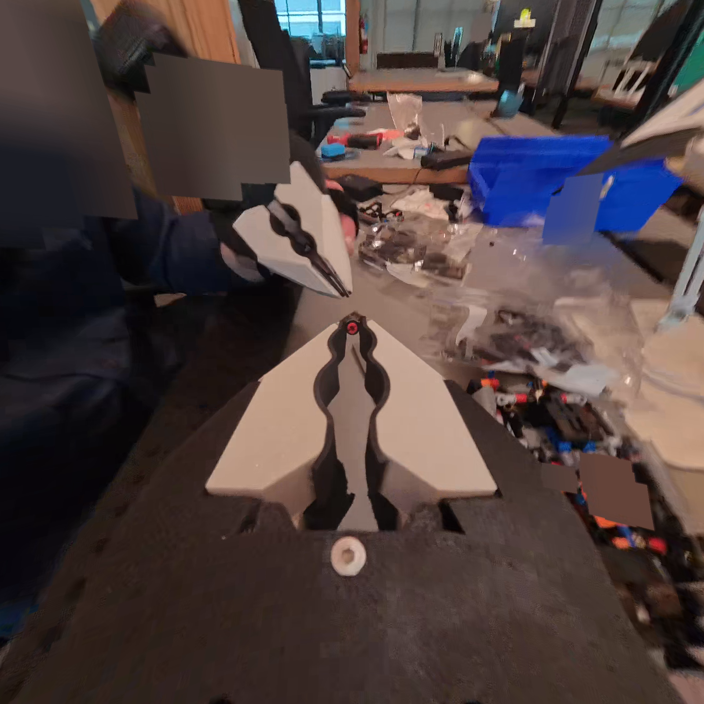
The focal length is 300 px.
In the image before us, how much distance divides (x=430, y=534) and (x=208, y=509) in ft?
0.14

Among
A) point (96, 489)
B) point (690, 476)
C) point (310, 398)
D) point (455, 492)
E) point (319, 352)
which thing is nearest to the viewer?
point (455, 492)

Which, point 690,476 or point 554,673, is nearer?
point 554,673

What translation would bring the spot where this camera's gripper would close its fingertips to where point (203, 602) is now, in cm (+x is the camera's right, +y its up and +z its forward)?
(-2.3, -5.2, -10.8)

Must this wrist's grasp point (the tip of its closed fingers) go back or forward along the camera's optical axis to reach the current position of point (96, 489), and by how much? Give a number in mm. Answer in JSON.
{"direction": "forward", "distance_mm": 167}

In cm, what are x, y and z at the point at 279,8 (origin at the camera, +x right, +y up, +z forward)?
(-113.6, 536.4, 460.9)

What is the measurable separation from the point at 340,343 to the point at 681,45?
3.937ft

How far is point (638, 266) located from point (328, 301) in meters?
0.47

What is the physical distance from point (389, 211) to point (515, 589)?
0.66m

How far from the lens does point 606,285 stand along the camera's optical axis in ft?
1.37

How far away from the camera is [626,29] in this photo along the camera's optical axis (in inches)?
178.41

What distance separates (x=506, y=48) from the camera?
11.038 ft

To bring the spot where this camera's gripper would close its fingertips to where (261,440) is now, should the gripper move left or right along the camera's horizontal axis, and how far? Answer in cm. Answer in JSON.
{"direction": "left", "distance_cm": 2.3}

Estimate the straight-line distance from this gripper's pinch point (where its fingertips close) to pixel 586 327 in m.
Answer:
0.32

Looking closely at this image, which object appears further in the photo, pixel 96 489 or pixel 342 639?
pixel 96 489

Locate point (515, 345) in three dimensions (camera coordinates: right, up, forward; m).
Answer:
(0.172, 0.007, 0.311)

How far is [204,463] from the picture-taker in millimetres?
68

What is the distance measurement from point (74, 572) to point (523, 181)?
688mm

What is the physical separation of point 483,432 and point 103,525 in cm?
25.4

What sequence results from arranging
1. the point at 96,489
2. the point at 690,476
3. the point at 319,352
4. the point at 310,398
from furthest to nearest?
the point at 96,489 → the point at 690,476 → the point at 319,352 → the point at 310,398

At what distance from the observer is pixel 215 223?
216mm

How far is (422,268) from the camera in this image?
388 mm

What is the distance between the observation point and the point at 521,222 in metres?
0.54

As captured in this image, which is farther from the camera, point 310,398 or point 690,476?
point 690,476

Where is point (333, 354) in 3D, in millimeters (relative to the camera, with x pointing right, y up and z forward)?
(-7, -1, 107)

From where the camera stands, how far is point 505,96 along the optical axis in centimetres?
121.5

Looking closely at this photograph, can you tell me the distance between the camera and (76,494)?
0.995 ft
